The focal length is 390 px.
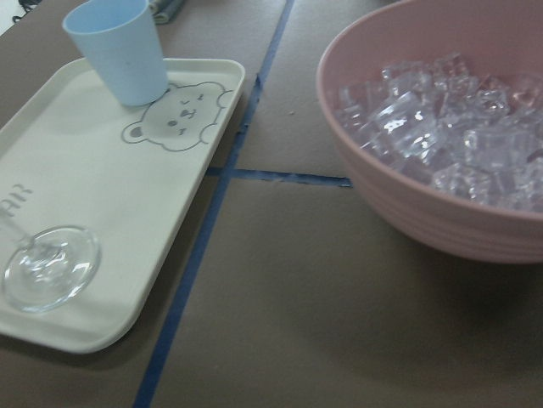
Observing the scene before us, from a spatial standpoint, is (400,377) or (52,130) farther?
(52,130)

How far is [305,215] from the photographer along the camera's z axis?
0.934 ft

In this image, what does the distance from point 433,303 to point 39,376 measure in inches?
9.38

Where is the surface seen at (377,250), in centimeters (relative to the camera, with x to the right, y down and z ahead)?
(6.9, 2.9, 25.9)

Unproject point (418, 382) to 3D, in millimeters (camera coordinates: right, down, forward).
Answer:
(77, 92, 207)

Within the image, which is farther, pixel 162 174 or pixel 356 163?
pixel 162 174

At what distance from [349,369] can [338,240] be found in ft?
0.275

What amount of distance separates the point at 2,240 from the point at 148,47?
0.208 metres

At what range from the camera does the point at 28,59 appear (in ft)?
1.627

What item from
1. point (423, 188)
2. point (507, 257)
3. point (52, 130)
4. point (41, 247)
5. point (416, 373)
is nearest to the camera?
point (423, 188)

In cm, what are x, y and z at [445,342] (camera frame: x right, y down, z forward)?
(9.6, 7.5, 21.7)

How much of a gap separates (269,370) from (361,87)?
19.3cm

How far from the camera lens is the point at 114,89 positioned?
0.384 metres

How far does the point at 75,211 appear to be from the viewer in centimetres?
31.6

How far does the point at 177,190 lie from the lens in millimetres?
314

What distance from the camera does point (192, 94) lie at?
15.62 inches

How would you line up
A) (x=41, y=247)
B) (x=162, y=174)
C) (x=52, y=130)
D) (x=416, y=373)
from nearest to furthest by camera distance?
(x=416, y=373) < (x=41, y=247) < (x=162, y=174) < (x=52, y=130)

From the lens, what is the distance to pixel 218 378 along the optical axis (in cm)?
22.1

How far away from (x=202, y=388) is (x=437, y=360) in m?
0.129

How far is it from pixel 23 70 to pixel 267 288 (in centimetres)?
43.6

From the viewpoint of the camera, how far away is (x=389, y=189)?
18.4 centimetres

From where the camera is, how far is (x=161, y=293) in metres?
0.260

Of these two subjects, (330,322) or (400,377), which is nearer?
(400,377)
